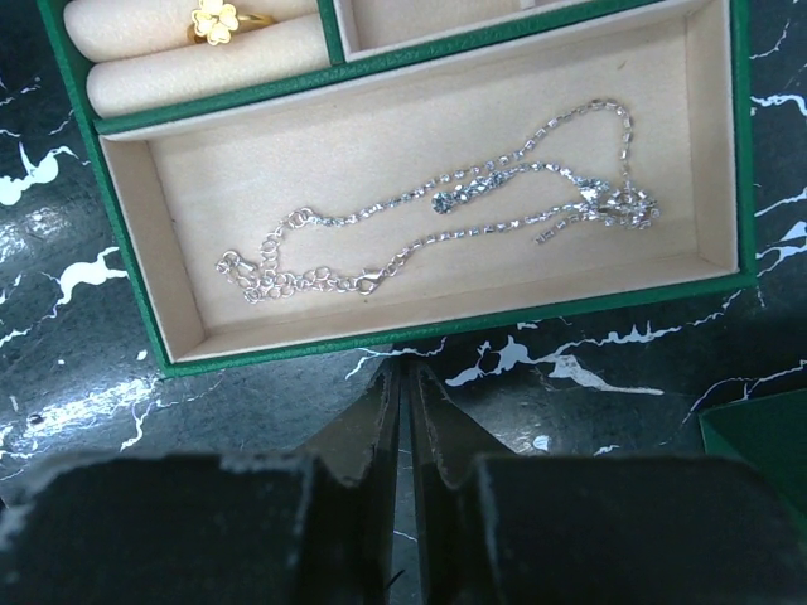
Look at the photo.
Determine whether the gripper lies to the right or left of the green box @ <564, 22> in image coordinates.
left
In the camera view, which horizontal direction from the flower is the gripper in?
right
